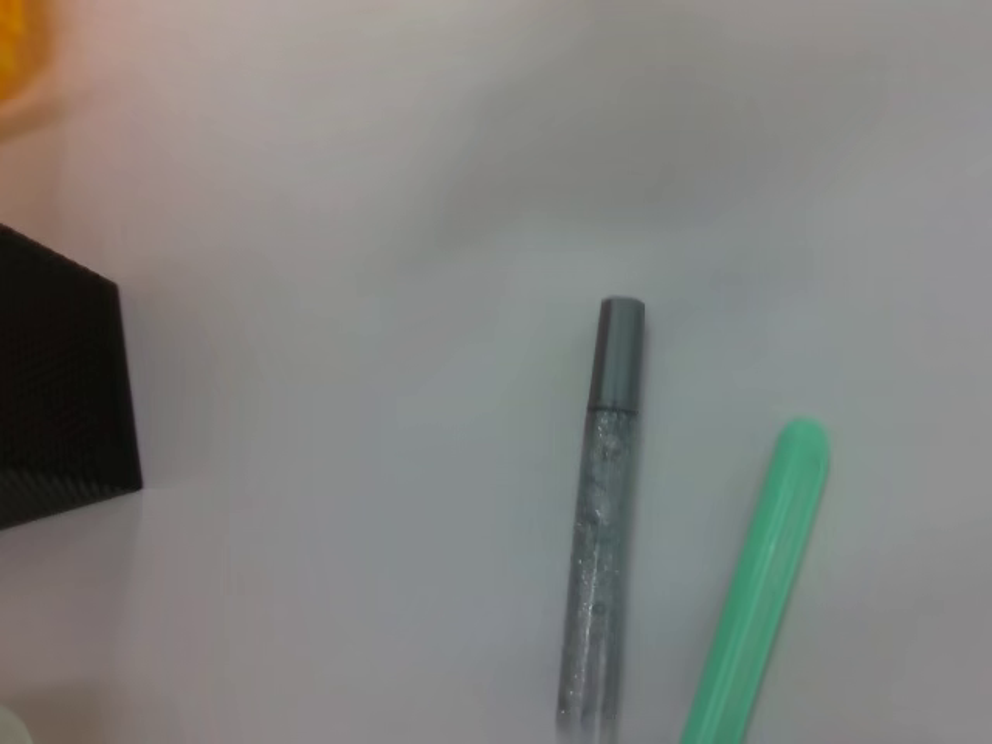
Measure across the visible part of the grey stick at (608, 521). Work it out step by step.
True size ≈ 1.5 cm
Edge pixels: (574, 518), (631, 523)
Apparent size = √((631 - 574)² + (523 - 518)²) = 57 px
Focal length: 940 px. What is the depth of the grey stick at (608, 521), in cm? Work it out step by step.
Distance = focal length · true size / apparent size = 940 · 1.5 / 57 = 24.7 cm
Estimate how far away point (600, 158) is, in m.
0.28
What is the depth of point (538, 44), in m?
0.30
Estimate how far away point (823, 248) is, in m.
0.26
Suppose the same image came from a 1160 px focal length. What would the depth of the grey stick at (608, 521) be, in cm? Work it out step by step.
Distance = focal length · true size / apparent size = 1160 · 1.5 / 57 = 30.5 cm
